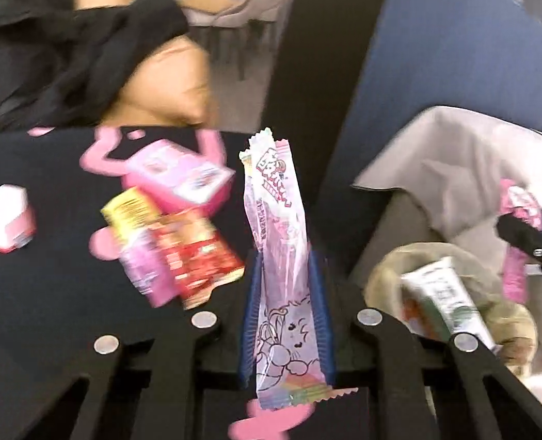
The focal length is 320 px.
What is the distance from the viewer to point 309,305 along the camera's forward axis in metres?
0.11

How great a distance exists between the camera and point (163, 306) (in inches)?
10.60

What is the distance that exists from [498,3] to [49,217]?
776 millimetres

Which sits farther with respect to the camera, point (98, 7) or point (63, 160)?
point (98, 7)

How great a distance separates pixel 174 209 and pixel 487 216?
1.414 feet

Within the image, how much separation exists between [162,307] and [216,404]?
0.10 metres

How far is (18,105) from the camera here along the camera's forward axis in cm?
39.1

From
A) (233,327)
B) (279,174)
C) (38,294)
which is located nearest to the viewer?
(233,327)

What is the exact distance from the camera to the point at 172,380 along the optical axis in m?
0.06

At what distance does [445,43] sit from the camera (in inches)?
16.34

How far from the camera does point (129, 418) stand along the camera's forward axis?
0.188 ft

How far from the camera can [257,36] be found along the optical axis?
2.63 meters

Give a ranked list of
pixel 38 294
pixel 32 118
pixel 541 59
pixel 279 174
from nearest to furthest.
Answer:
1. pixel 279 174
2. pixel 38 294
3. pixel 32 118
4. pixel 541 59

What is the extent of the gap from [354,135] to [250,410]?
17.73 inches

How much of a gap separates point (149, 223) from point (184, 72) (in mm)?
320

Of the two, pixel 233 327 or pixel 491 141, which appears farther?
pixel 491 141

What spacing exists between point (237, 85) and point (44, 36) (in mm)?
1798

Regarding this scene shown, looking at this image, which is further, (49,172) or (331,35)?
(331,35)

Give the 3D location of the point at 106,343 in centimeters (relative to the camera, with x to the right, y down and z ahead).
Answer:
(-4.0, 3.1, 6.6)

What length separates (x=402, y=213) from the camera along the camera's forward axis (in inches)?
23.47

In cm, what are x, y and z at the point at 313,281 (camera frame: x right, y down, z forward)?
(1.4, 2.1, 10.7)

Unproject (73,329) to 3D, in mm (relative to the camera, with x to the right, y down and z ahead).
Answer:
(-168, 98, 222)

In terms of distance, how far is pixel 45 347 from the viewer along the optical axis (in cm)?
19.9
